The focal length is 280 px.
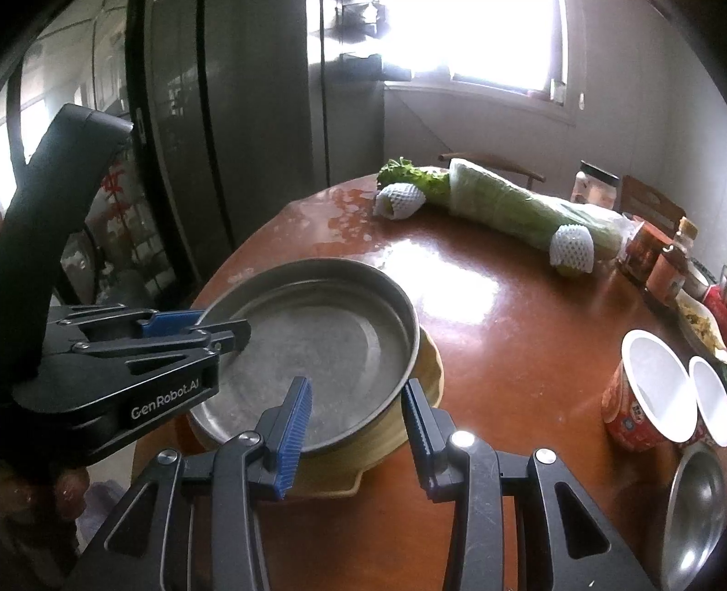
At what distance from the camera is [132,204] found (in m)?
1.136

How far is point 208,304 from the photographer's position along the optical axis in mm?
256

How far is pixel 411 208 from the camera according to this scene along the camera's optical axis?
1.250 ft

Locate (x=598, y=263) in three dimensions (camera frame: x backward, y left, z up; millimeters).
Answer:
(-340, -382, 59)

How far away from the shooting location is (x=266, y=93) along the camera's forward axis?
2.258ft

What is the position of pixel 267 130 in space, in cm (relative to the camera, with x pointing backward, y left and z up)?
(-77.3, 31.1, 54.6)

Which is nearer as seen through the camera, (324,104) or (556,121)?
(324,104)

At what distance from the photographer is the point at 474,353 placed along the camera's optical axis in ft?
0.700

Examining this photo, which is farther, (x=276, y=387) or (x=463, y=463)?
(x=276, y=387)

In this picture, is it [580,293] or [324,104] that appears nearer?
[580,293]

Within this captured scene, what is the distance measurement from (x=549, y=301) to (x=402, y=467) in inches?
9.41

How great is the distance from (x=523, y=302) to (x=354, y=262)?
0.192 m

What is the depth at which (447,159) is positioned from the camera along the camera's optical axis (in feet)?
3.476

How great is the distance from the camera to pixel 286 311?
18.0 centimetres

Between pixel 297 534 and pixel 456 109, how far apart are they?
1.458 metres

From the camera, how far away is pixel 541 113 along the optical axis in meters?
0.899

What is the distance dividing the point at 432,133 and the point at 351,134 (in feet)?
1.522
